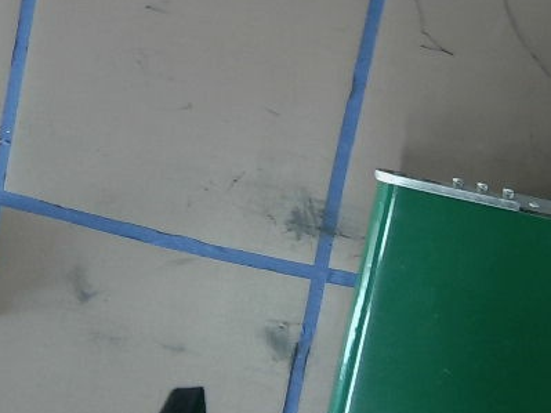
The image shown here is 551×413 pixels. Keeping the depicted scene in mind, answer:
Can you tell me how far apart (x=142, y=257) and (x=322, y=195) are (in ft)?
0.450

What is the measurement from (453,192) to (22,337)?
1.108 ft

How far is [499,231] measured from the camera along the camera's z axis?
13.59 inches

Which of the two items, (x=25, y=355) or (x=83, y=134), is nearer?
(x=83, y=134)

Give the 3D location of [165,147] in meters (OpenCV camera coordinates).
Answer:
(-0.077, -0.042, 0.458)

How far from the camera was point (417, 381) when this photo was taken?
1.200ft

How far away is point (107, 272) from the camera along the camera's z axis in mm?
479

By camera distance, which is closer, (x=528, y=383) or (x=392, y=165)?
(x=528, y=383)

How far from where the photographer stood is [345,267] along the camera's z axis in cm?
44.1

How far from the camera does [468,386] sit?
0.360 m

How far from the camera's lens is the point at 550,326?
1.137 feet

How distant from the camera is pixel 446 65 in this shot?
40.9 centimetres

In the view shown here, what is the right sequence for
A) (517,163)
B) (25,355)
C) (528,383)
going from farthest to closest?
(25,355)
(517,163)
(528,383)

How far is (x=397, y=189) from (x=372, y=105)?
0.091m

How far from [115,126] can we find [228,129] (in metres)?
0.082

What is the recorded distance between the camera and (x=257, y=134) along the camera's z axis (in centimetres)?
44.3

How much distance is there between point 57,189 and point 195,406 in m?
0.369

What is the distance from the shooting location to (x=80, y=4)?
0.458 metres

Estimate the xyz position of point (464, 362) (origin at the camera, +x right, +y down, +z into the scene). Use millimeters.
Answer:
(107, 89, 359)

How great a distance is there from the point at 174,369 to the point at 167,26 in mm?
243

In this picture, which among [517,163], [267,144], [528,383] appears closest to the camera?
[528,383]

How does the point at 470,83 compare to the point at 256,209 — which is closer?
the point at 470,83

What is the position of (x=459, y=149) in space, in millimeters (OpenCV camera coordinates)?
(122, -38, 415)
